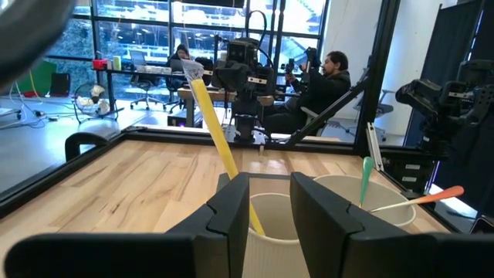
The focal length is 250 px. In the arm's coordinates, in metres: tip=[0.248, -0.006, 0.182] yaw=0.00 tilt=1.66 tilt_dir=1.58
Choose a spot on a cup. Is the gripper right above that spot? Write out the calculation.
Cup: pixel (269, 220)
Spot straight below the gripper: below the image
Error right in the image ≈ 0.018 m
Error up in the image ≈ 0.158 m
Image right, in the arm's axes = (cos(yaw), sin(yaw)) = (cos(0.00), sin(0.00)) = (1.000, 0.000)
Image up, in the arm's axes = (-sin(yaw), cos(yaw)) = (0.000, 1.000)
Move = error right * image right + error up * image up = 0.018 * (1.000, 0.000) + 0.158 * (0.000, 1.000) = (0.018, 0.158) m
Target = tip + move = (0.248, -0.006) + (0.018, 0.158) = (0.266, 0.152) m
Length of the move = sqrt(0.018^2 + 0.158^2) = 0.159 m
Lined up (within 0.02 m)? 0.159 >= 0.02, so no
